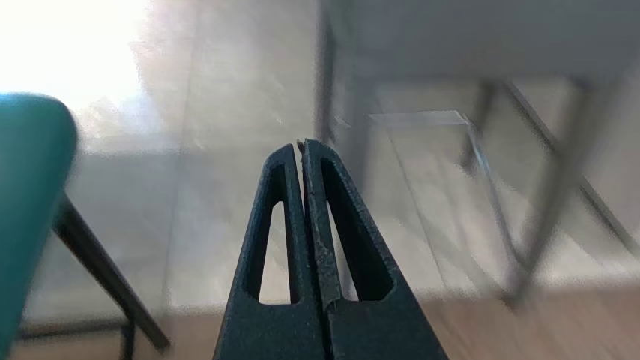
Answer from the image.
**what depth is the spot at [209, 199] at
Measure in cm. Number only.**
129.4

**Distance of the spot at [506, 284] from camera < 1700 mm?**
Yes

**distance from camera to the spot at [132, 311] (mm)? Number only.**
806

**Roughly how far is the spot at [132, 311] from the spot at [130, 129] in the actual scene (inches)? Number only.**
33.6

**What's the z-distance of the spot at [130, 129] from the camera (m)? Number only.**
1.506

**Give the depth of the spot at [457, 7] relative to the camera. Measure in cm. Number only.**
62.5

